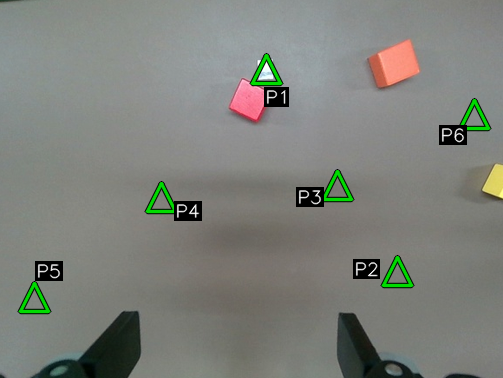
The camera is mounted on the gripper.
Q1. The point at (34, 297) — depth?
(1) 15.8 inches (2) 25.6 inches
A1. (2)

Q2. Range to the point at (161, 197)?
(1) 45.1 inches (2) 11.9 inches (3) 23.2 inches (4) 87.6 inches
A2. (3)

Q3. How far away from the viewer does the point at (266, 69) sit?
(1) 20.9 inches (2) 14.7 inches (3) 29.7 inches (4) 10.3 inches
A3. (1)

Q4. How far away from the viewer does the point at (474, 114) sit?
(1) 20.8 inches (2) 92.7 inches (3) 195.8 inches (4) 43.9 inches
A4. (1)

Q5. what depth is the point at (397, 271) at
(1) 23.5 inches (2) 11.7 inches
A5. (1)

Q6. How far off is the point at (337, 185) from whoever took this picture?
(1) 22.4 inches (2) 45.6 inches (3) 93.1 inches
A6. (1)

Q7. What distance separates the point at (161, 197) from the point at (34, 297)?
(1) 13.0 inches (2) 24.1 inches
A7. (1)

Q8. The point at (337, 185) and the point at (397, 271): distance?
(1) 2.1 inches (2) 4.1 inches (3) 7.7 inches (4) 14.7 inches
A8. (3)

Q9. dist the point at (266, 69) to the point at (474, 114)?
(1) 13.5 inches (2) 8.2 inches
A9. (1)

